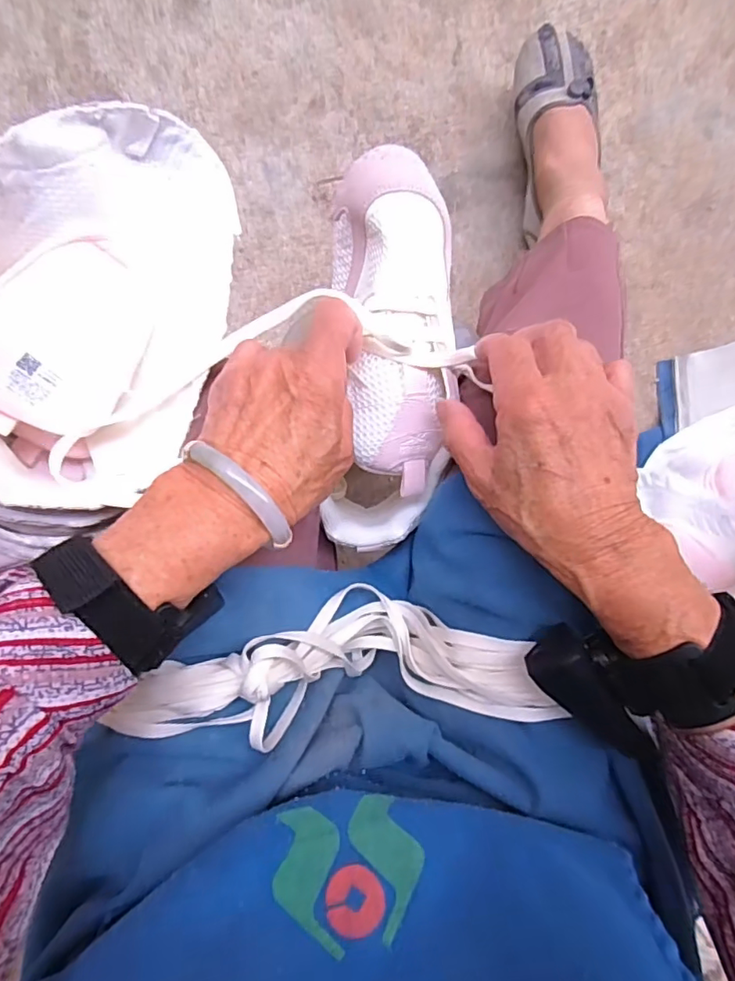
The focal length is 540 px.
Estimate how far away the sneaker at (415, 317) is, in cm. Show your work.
Edges: (403, 145), (385, 550)
True span across the line of sight ~ 25.6 cm
Apparent span = sqrt((403 - 385)**2 + (550 - 145)**2) = 405 px
Depth = focal length * true span / apparent span = 540 * 25.6 / 405 = 34.1 cm
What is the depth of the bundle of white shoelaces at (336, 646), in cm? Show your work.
Edges: (102, 722), (529, 674)
True span across the line of sight ~ 26.6 cm
Apparent span = sqrt((529 - 102)**2 + (722 - 674)**2) = 430 px
Depth = focal length * true span / apparent span = 540 * 26.6 / 430 = 33.4 cm
